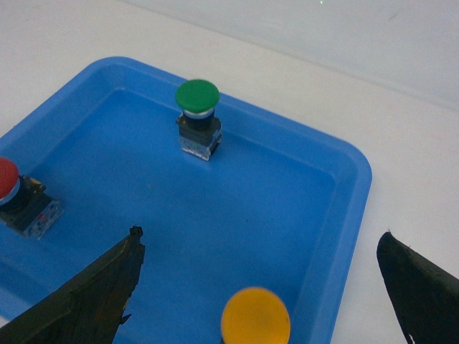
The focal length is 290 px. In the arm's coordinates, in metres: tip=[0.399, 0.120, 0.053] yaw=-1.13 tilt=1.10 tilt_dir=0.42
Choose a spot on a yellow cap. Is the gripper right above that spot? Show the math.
Yellow cap: pixel (256, 318)
Where the gripper would land: (244, 292)
Gap right in the image ≈ 0.006 m
Gap up in the image ≈ -0.013 m
Image right, in the arm's axes = (cos(yaw), sin(yaw)) = (cos(-1.13), sin(-1.13)) = (0.427, -0.904)
Image up, in the arm's axes = (-sin(yaw), cos(yaw)) = (0.904, 0.427)
Move = gap right × image right + gap up × image up = 0.006 × (0.427, -0.904) + (-0.013) × (0.904, 0.427) = (-0.009, -0.011) m
Goal = tip + move = (0.399, 0.120) + (-0.009, -0.011) = (0.390, 0.109) m
Distance to move = √((-0.009)² + (-0.011)²) = 0.014 m
Lined up (within 0.02 m)? 0.014 < 0.02, so yes
